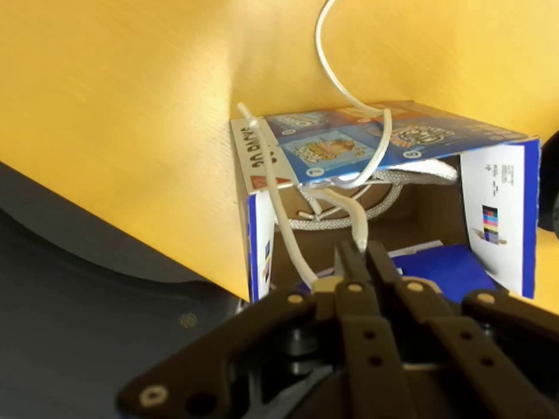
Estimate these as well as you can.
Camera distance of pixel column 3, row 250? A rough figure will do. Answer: 59 centimeters
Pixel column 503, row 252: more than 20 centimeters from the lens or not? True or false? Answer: true
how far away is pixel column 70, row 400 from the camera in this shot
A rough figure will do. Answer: 51 centimeters
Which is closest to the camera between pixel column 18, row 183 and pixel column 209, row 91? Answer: pixel column 209, row 91
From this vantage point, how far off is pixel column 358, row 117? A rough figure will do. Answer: 46 centimeters
